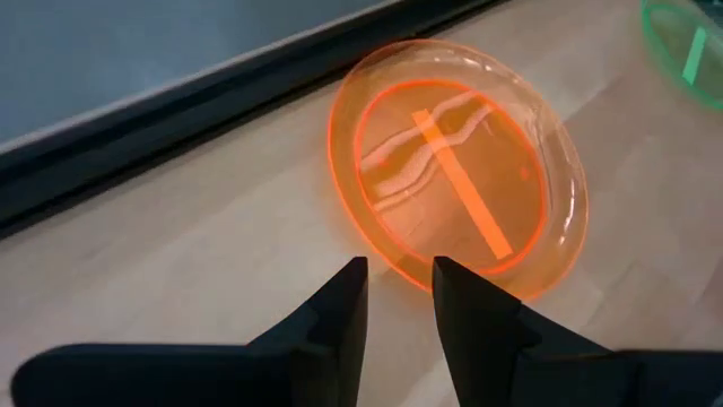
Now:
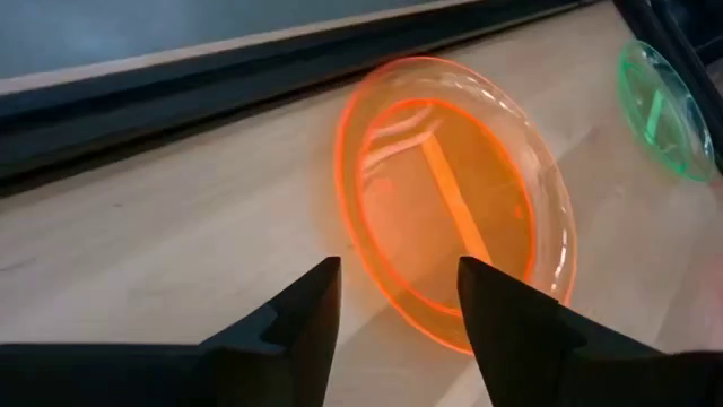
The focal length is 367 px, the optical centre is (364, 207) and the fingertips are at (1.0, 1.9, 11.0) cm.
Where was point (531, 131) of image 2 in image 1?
[523, 88]
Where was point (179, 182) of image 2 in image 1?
[200, 181]
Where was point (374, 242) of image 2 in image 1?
[373, 216]
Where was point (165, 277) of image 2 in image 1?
[195, 257]
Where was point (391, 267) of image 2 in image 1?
[391, 235]
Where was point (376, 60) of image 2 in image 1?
[364, 51]
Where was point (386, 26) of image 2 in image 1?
[372, 19]
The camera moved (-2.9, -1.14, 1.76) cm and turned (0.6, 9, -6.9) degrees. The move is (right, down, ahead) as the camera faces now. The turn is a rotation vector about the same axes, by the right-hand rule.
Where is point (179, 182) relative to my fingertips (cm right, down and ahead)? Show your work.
Same point in image 1: (200, 181)
Lens distortion: small
Without the rotation = (200, 181) rotated by (-0.6, -9, 6.9) degrees = (130, 158)
Disparity in x = 130 - 179 = -49 px
Pixels from centre = 130 - 364 = -234 px
Depth = (focal length * move right - pixels from centre * move ahead) / disparity = (367 * (-2.9) - (-234) * 1.76) / (-49) = (-1064.3 - (-411.84)) / (-49) = -652.46 / (-49) = 13.3 cm
Right of the camera = (x - centre x) * depth / focal length = (179 - 364) * 13.3 / 367 = -6.7 cm
Down from the camera = (y - centre y) * depth / focal length = (182 - 207) * 13.3 / 367 = -0.9 cm
From the fingertips = (right, down, depth) - fingertips = (-6.7, -0.9, 13.3) - (1.0, 1.9, 11.0) = (-7.7, -2.8, 2.3) cm
Between the fingers? no
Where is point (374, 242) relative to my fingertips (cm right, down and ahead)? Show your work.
Same point in image 1: (373, 216)
Lens distortion: small
Without the rotation = (373, 216) rotated by (-0.6, -9, 6.9) degrees = (314, 217)
Disparity in x = 314 - 374 = -60 px
Pixels from centre = 314 - 364 = -50 px
Depth = (focal length * move right - pixels from centre * move ahead) / disparity = (367 * (-2.9) - (-50) * 1.76) / (-60) = (-1064.3 - (-88)) / (-60) = -976.3 / (-60) = 16.3 cm
Right of the camera = (x - centre x) * depth / focal length = (374 - 364) * 16.3 / 367 = 0.4 cm
Down from the camera = (y - centre y) * depth / focal length = (242 - 207) * 16.3 / 367 = 1.6 cm
From the fingertips = (right, down, depth) - fingertips = (0.4, 1.6, 16.3) - (1.0, 1.9, 11.0) = (-0.6, -0.3, 5.3) cm
Between the fingers? no
